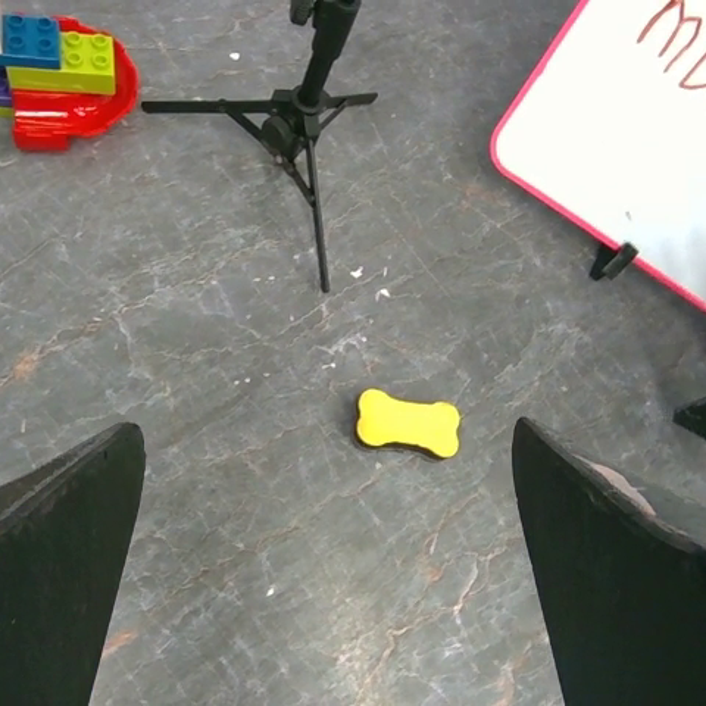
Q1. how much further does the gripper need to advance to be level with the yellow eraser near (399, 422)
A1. 151mm

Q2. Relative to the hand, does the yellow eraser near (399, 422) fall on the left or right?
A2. right

